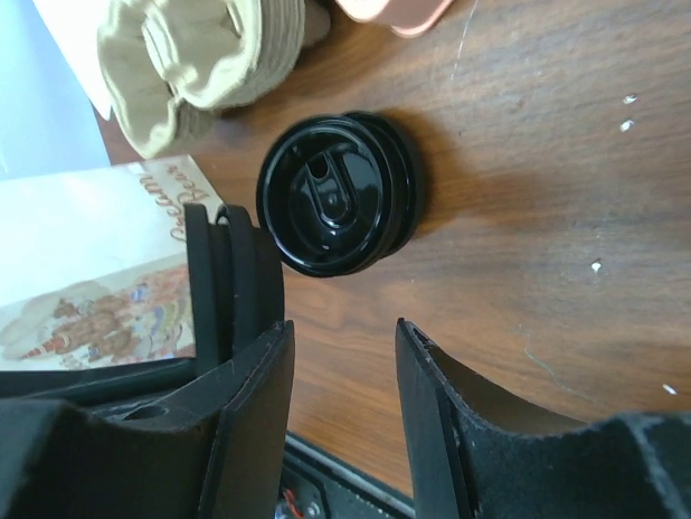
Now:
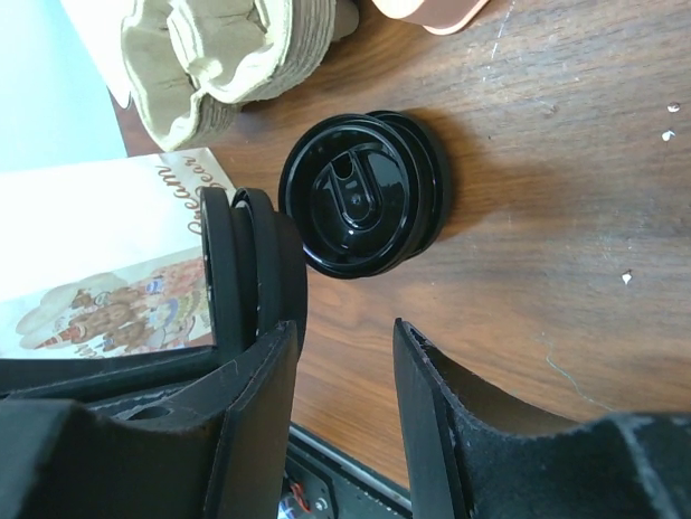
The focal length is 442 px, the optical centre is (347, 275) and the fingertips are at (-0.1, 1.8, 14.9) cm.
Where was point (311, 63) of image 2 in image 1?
[283, 66]
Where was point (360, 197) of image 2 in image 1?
[336, 197]
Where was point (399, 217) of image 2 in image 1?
[374, 215]
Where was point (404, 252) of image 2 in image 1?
[380, 249]
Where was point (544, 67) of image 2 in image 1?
[508, 62]
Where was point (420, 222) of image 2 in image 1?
[395, 219]
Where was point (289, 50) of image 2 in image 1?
[259, 54]
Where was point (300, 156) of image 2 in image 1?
[276, 158]
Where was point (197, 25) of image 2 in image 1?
[171, 32]
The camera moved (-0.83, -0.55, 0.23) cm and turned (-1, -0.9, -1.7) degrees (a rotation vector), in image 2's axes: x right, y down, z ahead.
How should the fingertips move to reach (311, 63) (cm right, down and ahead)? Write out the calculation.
Same point in image 1: (283, 66)
Lens distortion: small
With the camera's turn undone = (283, 66) rotated by (1, 0.9, 1.7) degrees = (296, 55)
Shift in x = 296 − 311 = -15 px
Pixels from centre = 296 − 347 = -51 px
Depth = (focal length × move right − pixels from centre × move ahead) ÷ shift = (442 × (-0.83) − (-51) × 0.23) ÷ (-15) = (-366.86 − (-11.73)) ÷ (-15) = -355.13 ÷ (-15) = 23.7 cm
Right of the camera = (x − centre x) × depth ÷ focal length = (311 − 347) × 23.7 ÷ 442 = -1.9 cm
Down from the camera = (y − centre y) × depth ÷ focal length = (63 − 275) × 23.7 ÷ 442 = -11.4 cm
Offset = (right, down, depth) − fingertips = (-1.9, -11.4, 23.7) − (-0.1, 1.8, 14.9) = (-1.8, -13.2, 8.8) cm
Is that point where the fingertips would close? no
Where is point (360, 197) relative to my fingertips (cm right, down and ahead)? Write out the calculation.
Same point in image 1: (336, 197)
Lens distortion: small
With the camera's turn undone = (336, 197) rotated by (1, 0.9, 1.7) degrees = (345, 189)
Shift in x = 345 − 360 = -15 px
Pixels from centre = 345 − 347 = -2 px
Depth = (focal length × move right − pixels from centre × move ahead) ÷ shift = (442 × (-0.83) − (-2) × 0.23) ÷ (-15) = (-366.86 − (-0.46)) ÷ (-15) = -366.4 ÷ (-15) = 24.4 cm
Right of the camera = (x − centre x) × depth ÷ focal length = (360 − 347) × 24.4 ÷ 442 = 0.7 cm
Down from the camera = (y − centre y) × depth ÷ focal length = (197 − 275) × 24.4 ÷ 442 = -4.3 cm
Offset = (right, down, depth) − fingertips = (0.7, -4.3, 24.4) − (-0.1, 1.8, 14.9) = (0.8, -6.1, 9.5) cm
Is that point where the fingertips would close? no
